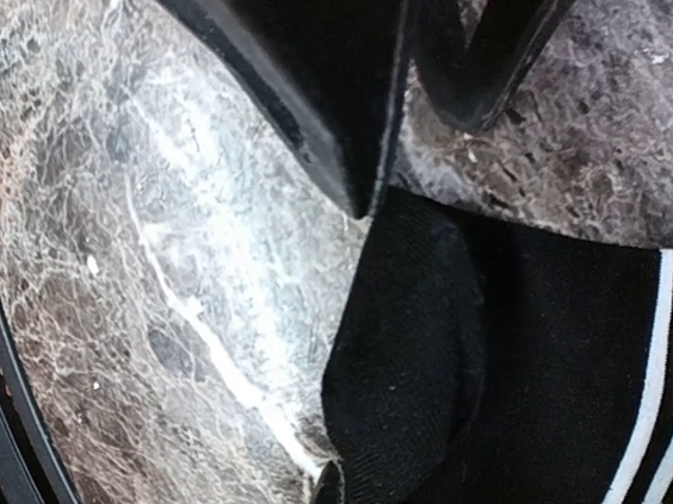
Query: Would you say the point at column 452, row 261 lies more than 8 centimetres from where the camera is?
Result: yes
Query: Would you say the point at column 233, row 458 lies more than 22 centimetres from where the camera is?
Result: no
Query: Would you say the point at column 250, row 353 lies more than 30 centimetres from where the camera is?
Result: no
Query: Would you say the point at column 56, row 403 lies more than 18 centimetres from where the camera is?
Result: no
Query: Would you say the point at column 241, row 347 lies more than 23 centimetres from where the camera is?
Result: no
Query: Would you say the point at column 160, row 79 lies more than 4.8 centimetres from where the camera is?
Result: yes
